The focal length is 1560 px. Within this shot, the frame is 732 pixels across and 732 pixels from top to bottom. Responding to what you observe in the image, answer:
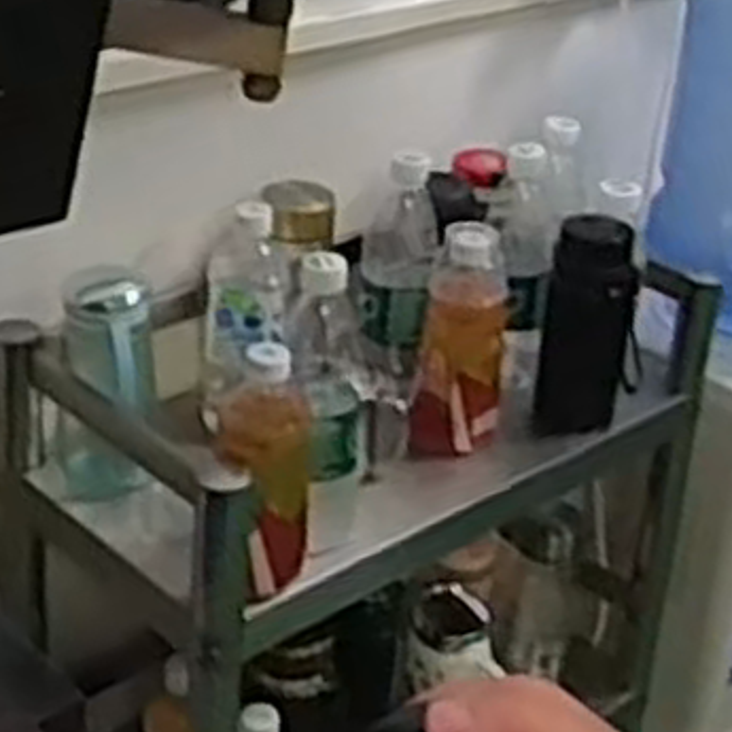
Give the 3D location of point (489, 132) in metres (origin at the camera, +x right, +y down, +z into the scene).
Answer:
(0.113, -0.213, 1.411)

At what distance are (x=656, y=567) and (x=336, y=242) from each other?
0.472 meters

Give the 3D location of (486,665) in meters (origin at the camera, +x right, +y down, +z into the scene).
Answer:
(0.111, 0.271, 1.445)

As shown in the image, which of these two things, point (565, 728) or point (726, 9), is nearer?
point (565, 728)

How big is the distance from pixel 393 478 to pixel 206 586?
0.684 feet

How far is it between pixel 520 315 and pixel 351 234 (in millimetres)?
166

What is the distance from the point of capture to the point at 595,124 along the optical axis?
1528mm

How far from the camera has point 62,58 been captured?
0.353m

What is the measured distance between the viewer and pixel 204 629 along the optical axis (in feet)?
3.543

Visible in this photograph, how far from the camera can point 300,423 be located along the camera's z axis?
42.09 inches

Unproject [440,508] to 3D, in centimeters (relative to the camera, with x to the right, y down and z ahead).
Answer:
(6.0, 11.3, 126.1)

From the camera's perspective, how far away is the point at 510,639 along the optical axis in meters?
1.494

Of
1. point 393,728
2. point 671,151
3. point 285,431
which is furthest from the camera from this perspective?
point 671,151

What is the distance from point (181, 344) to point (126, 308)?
22.5cm

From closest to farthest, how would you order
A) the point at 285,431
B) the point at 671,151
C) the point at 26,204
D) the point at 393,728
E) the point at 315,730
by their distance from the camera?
the point at 26,204 < the point at 393,728 < the point at 285,431 < the point at 315,730 < the point at 671,151

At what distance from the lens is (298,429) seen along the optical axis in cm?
106.5

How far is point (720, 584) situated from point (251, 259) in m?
0.596

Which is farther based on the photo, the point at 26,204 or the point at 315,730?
the point at 315,730

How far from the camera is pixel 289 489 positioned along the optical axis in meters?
1.071

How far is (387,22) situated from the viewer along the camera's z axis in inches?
51.75

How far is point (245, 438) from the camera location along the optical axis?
106.2 centimetres

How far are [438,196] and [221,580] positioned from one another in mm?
406

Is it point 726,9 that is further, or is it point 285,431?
point 726,9
